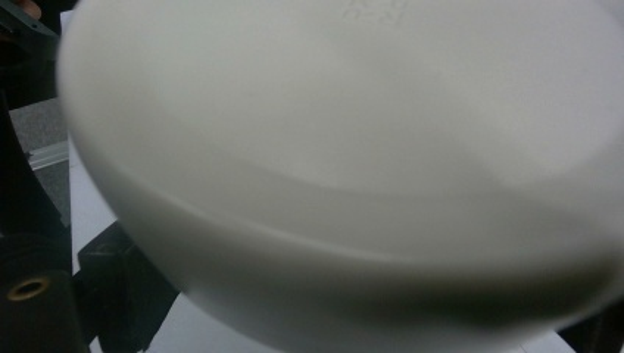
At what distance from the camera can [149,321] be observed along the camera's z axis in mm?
68

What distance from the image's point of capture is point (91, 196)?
0.707ft

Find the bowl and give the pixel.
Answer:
(346, 147)

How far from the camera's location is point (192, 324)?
16.9 centimetres

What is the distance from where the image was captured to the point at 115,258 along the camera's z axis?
0.190 ft

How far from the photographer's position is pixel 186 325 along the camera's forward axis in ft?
0.553

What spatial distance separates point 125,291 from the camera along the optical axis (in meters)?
0.060
